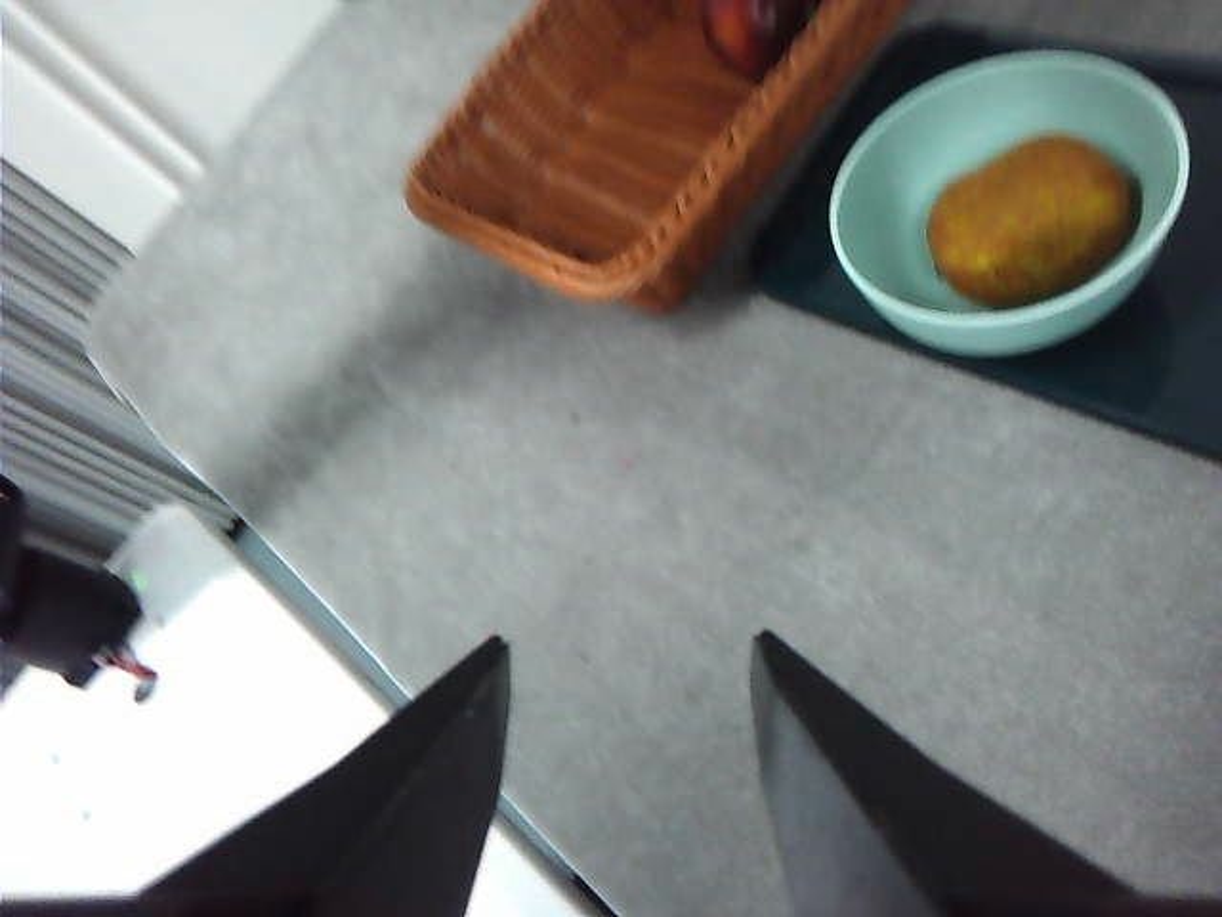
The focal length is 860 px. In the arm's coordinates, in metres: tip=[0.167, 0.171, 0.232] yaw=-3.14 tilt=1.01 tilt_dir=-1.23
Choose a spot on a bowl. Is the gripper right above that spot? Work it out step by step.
Bowl: at (995, 104)
Going straight down, the gripper lands at: (926, 853)
Offset right in the image ≈ 0.082 m
Offset up in the image ≈ 0.265 m
Image right, in the arm's axes = (cos(yaw), sin(yaw)) = (cos(-3.14), sin(-3.14)) = (-1.000, -0.002)
Image up, in the arm's axes = (-sin(yaw), cos(yaw)) = (0.002, -1.000)
Move = offset right × image right + offset up × image up = 0.082 × (-1.000, -0.002) + 0.265 × (0.002, -1.000) = (-0.081, -0.265) m
New position = tip + move = (0.167, 0.171) + (-0.081, -0.265) = (0.086, -0.094) m
Length of the move = √((-0.081)² + (-0.265)²) = 0.277 m
Lined up (within 0.02 m)? 0.277 ≥ 0.02, so no
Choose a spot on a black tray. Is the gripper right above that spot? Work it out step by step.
Black tray: at (1142, 371)
Going straight down, the gripper lands at: (926, 853)
Offset right in the image ≈ 0.105 m
Offset up in the image ≈ 0.156 m
Image right, in the arm's axes = (cos(yaw), sin(yaw)) = (cos(-3.14), sin(-3.14)) = (-1.000, -0.002)
Image up, in the arm's axes = (-sin(yaw), cos(yaw)) = (0.002, -1.000)
Move = offset right × image right + offset up × image up = 0.105 × (-1.000, -0.002) + 0.156 × (0.002, -1.000) = (-0.105, -0.156) m
New position = tip + move = (0.167, 0.171) + (-0.105, -0.156) = (0.062, 0.015) m
Length of the move = √((-0.105)² + (-0.156)²) = 0.188 m
Lined up (within 0.02 m)? 0.188 ≥ 0.02, so no
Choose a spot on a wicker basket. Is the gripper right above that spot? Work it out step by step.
Wicker basket: at (600, 161)
Going straight down, the gripper lands at: (926, 853)
Offset right in the image ≈ -0.115 m
Offset up in the image ≈ 0.367 m
Image right, in the arm's axes = (cos(yaw), sin(yaw)) = (cos(-3.14), sin(-3.14)) = (-1.000, -0.002)
Image up, in the arm's axes = (-sin(yaw), cos(yaw)) = (0.002, -1.000)
Move = offset right × image right + offset up × image up = -0.115 × (-1.000, -0.002) + 0.367 × (0.002, -1.000) = (0.116, -0.367) m
New position = tip + move = (0.167, 0.171) + (0.116, -0.367) = (0.283, -0.196) m
Length of the move = √(0.116² + (-0.367)²) = 0.385 m
Lined up (within 0.02 m)? 0.385 ≥ 0.02, so no
